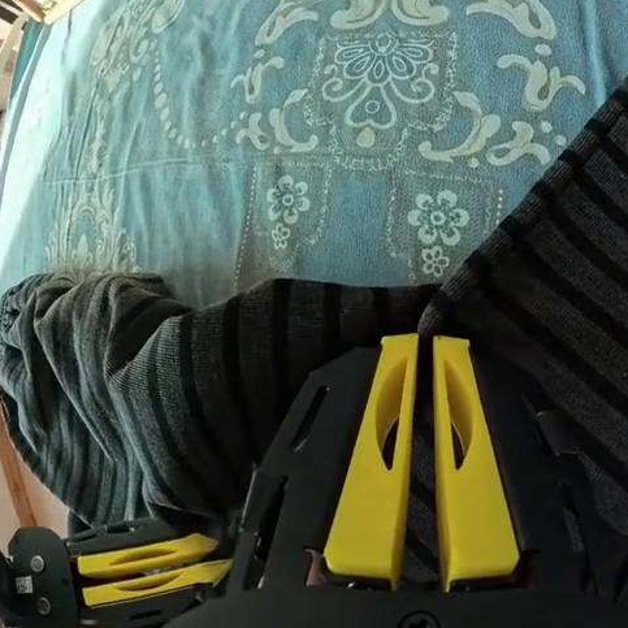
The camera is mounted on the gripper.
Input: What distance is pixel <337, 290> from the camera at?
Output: Pixel <337, 290> sits about 21 cm away.
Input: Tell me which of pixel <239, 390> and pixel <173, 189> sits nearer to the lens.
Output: The closer one is pixel <239, 390>.
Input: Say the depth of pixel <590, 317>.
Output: 15 cm or so.
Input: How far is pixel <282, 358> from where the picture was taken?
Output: Estimated at 21 cm.
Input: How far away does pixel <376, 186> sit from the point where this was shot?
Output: I'd say 24 cm.
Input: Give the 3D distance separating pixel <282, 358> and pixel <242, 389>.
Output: Somewhere around 3 cm.
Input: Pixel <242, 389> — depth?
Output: Its depth is about 21 cm.
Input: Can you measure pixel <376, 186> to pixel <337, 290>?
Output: Looks like 9 cm.
